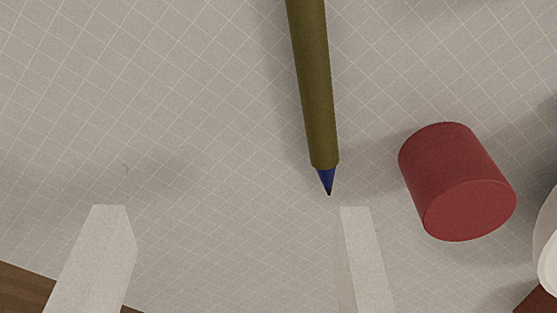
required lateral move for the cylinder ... Right
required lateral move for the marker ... Right
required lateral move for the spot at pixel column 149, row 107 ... Left
